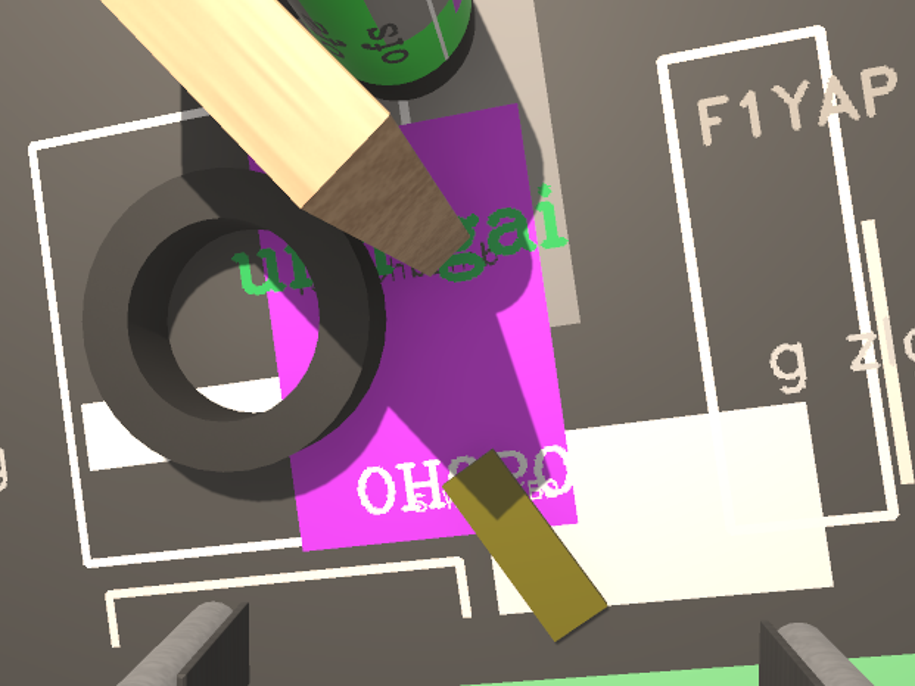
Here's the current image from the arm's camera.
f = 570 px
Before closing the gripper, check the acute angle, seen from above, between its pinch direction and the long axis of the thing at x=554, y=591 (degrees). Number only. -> 53
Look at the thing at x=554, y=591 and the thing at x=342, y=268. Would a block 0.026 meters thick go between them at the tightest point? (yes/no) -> yes
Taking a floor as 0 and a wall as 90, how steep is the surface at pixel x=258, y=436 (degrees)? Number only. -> 0
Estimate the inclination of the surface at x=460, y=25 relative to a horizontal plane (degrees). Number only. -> 90
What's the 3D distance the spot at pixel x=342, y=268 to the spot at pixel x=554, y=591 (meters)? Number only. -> 0.146
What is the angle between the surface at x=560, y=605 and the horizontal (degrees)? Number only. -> 0
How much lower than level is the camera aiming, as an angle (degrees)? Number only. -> 82
